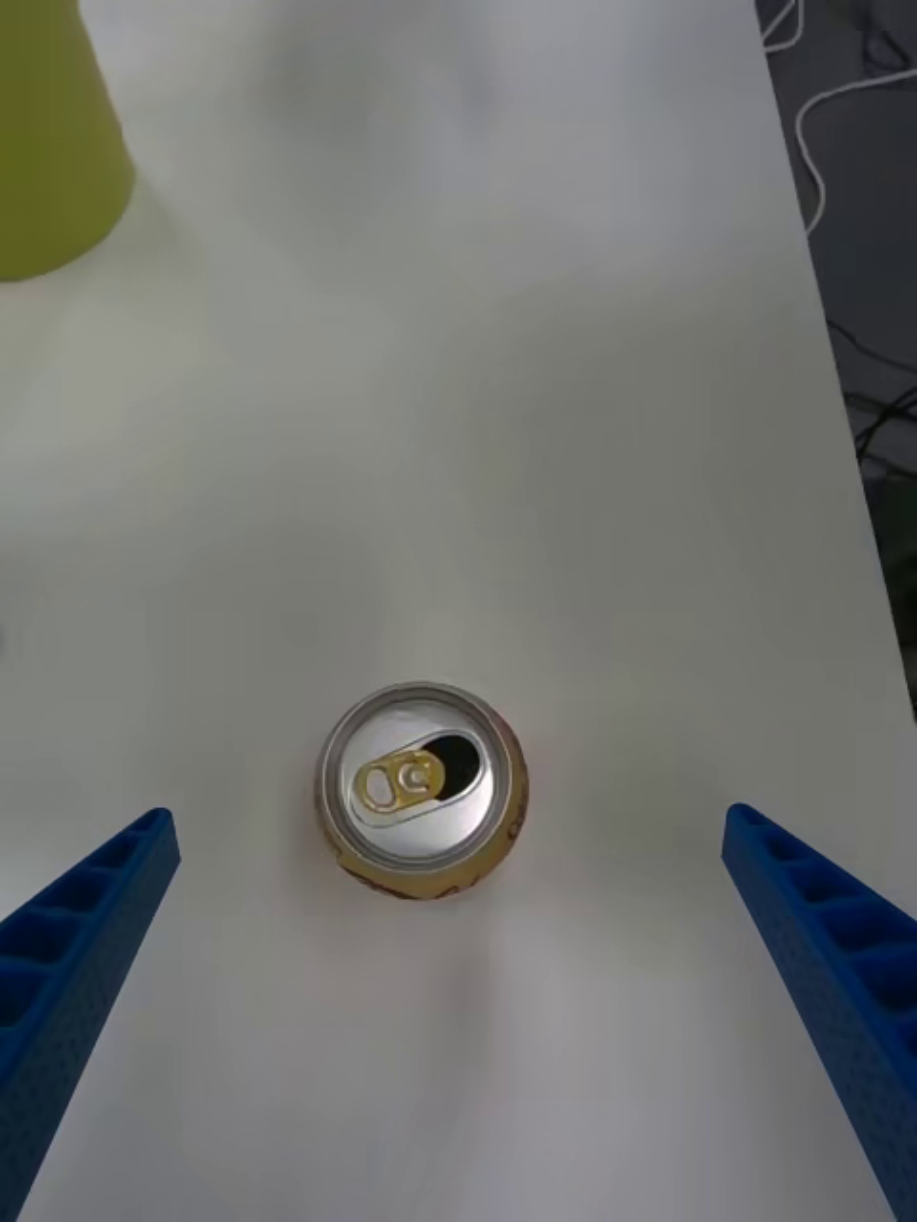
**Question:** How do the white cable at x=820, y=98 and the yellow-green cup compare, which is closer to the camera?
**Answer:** It looks like the yellow-green cup is nearer.

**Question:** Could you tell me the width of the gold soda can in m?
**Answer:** I'd say 0.062 meters.

